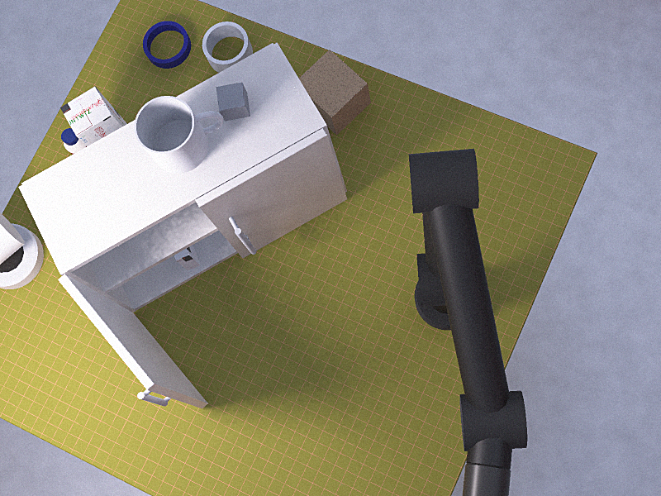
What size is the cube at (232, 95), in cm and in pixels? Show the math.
Actual span ≈ 5.3 cm
Edge pixels: (230, 84), (236, 118)
Apparent span = √((236 - 230)² + (118 - 84)²) = 35 px
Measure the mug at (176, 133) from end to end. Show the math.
Actual span ≈ 11.8 cm
Edge pixels: (137, 114), (207, 149)
Apparent span = √((207 - 137)² + (149 - 114)²) = 78 px
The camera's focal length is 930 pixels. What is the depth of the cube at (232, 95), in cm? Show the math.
Distance = focal length × actual span / apparent span = 930 × 5.3 / 35 = 140.8 cm
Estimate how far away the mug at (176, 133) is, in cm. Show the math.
Distance = focal length × actual span / apparent span = 930 × 11.8 / 78 = 140.7 cm
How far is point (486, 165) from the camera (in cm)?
174.0
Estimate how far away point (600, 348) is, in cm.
250.0
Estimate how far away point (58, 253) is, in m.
1.433
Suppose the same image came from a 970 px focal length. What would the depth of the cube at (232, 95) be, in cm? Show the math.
Distance = focal length × actual span / apparent span = 970 × 5.3 / 35 = 146.9 cm
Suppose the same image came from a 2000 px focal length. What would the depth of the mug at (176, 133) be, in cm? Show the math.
Distance = focal length × actual span / apparent span = 2000 × 11.8 / 78 = 302.6 cm
